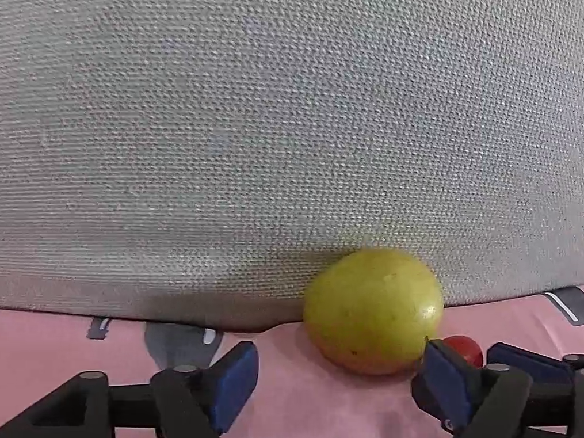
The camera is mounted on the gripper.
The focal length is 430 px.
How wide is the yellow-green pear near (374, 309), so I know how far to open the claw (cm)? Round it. About 7 centimeters.
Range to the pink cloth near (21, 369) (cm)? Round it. About 17 centimeters.
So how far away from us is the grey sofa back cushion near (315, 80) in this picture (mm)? About 171 millimeters.
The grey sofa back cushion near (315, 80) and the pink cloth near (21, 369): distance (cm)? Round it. About 20 centimeters.
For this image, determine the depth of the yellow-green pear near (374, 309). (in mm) About 192 millimeters.
